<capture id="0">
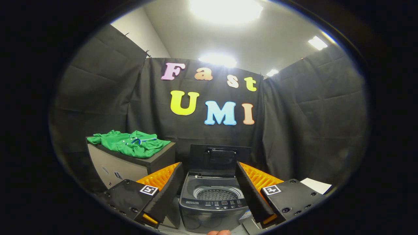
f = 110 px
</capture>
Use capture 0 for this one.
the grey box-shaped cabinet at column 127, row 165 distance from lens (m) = 0.242
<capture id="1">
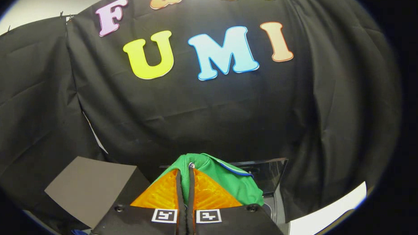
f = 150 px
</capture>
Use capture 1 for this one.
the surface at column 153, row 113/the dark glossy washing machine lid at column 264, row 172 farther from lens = surface at column 153, row 113
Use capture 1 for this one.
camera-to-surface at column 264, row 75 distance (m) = 0.799
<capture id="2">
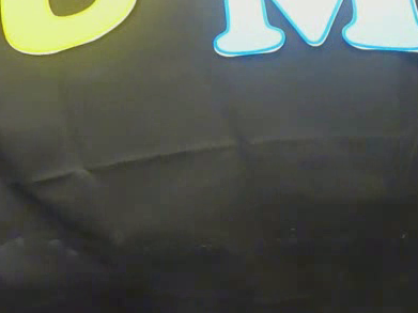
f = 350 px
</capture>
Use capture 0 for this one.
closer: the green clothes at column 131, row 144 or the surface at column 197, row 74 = green clothes at column 131, row 144
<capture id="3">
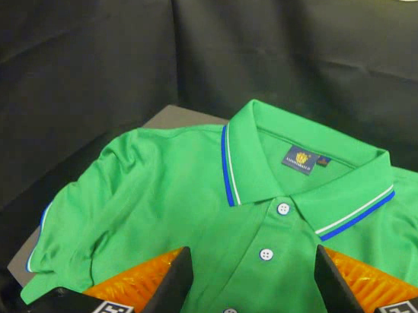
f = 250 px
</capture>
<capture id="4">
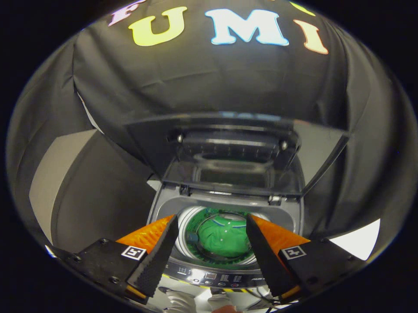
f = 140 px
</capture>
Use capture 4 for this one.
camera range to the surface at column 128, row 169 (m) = 0.358
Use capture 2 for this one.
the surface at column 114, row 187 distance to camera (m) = 0.689
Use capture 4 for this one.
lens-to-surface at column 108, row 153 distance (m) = 0.283
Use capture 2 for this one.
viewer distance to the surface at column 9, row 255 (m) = 0.769
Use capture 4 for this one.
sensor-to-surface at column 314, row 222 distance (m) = 0.680
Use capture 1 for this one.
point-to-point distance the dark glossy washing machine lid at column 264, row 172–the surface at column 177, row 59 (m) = 0.790
